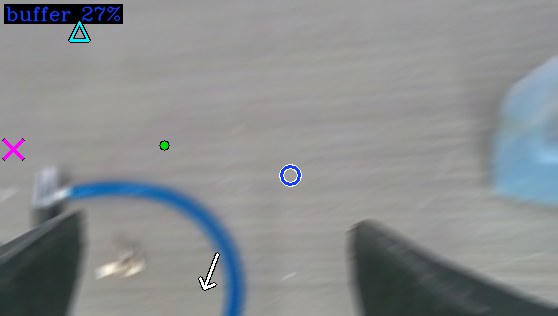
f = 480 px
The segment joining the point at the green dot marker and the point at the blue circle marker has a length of 13.3 cm.
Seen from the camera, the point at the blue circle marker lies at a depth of 45.3 cm.
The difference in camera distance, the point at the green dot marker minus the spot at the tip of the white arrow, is 6.8 cm.
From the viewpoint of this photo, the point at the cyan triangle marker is 56.8 cm away.
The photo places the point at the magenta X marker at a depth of 50.4 cm.
